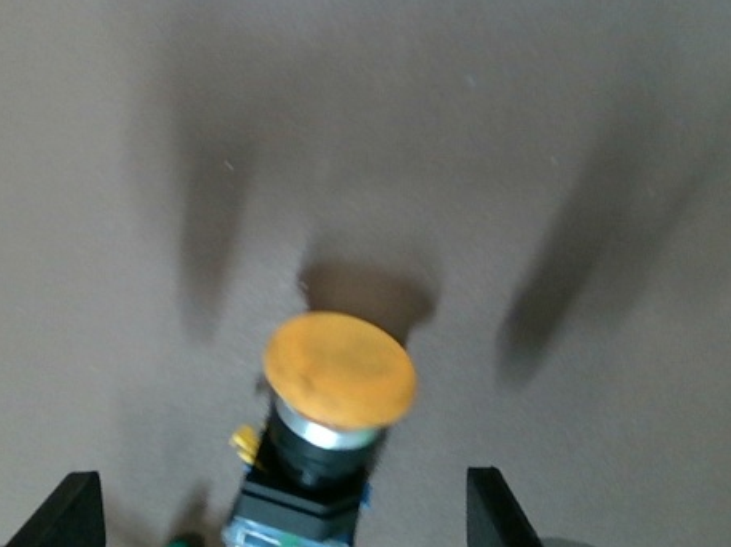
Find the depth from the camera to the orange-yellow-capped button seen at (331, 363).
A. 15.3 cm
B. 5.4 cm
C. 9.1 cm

A

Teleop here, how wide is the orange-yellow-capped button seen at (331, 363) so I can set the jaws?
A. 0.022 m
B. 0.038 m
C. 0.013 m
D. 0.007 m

B

